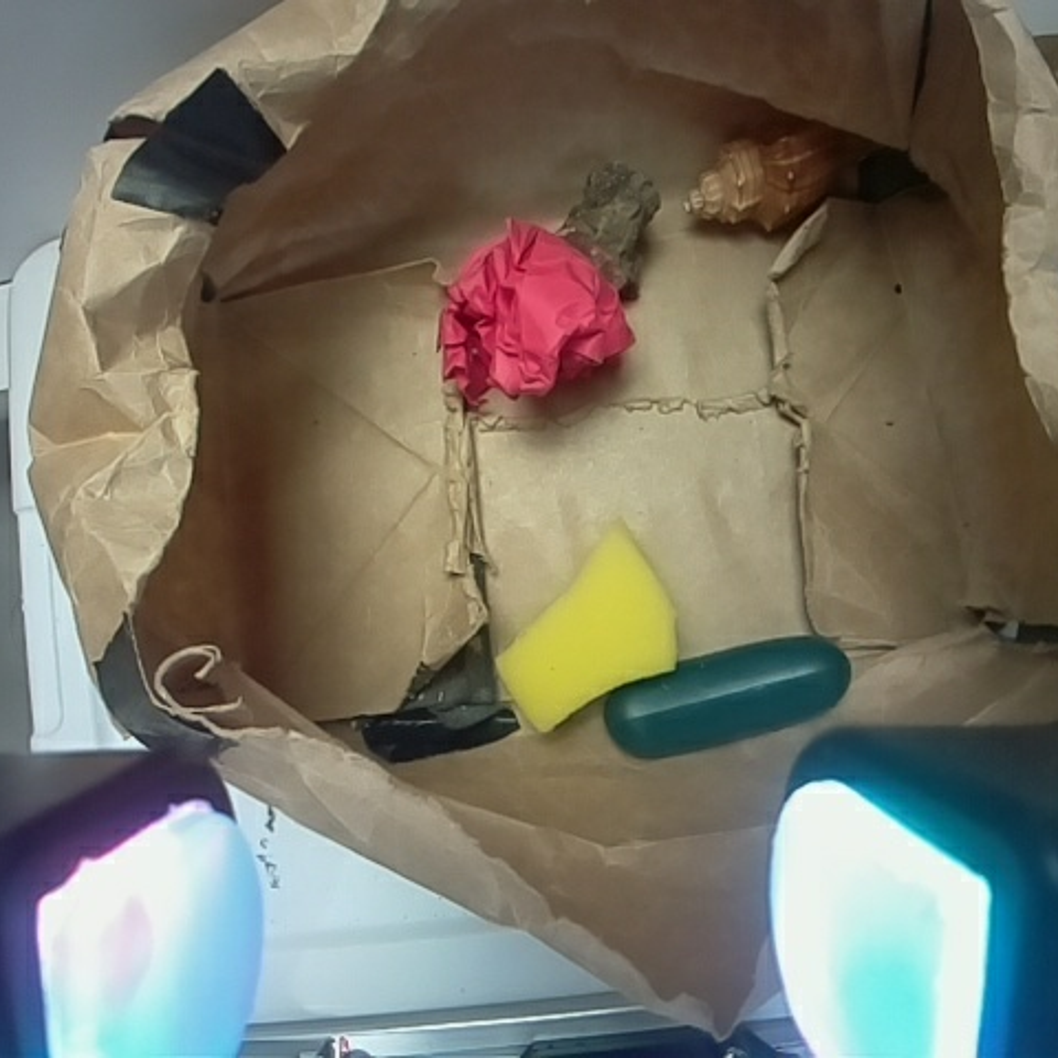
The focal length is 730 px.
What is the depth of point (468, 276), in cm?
21.3
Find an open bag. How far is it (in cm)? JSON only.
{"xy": [122, 439], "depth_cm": 15.9}
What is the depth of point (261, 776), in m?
0.126
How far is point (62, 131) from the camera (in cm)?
22.7
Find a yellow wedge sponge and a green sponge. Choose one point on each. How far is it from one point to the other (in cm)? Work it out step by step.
Yellow wedge sponge: pixel (587, 638), depth: about 21.1 cm
Green sponge: pixel (728, 693), depth: about 21.3 cm
Offset across the image: about 4.5 cm
Depth offset = 21.3 - 21.1 = 0.2 cm
Total distance = sqrt(offset across the image^2 + depth offset^2) = sqrt(4.5^2 + 0.2^2) = 4.5 cm
